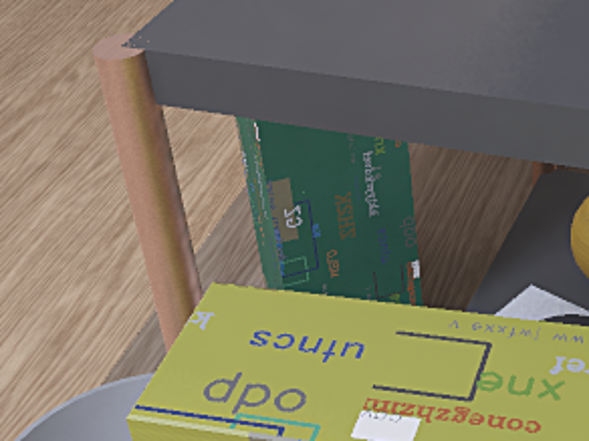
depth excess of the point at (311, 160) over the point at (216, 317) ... 0.302 metres
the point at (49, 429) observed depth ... 0.649 metres
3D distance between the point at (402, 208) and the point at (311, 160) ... 0.059 metres
